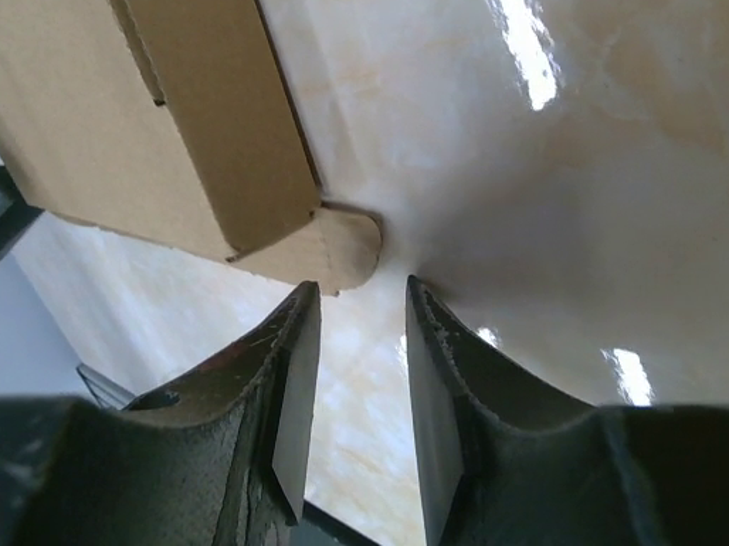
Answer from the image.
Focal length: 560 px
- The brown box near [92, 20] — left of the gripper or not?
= Yes.
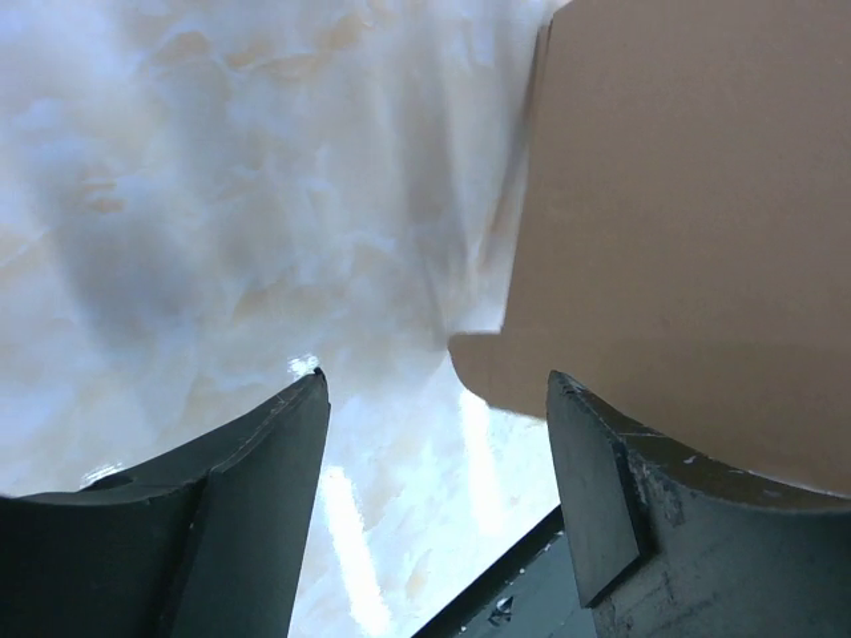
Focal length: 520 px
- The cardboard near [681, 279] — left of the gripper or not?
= No.
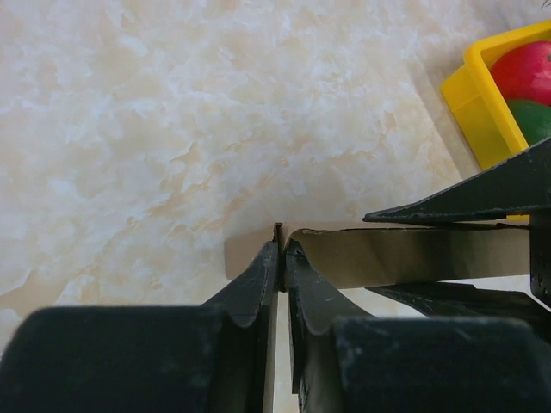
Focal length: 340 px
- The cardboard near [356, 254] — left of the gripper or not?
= No.
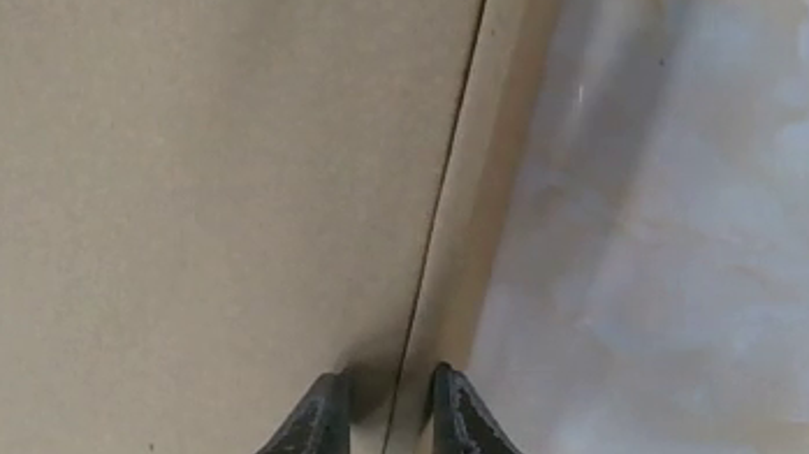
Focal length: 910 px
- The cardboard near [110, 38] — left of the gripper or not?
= Yes.
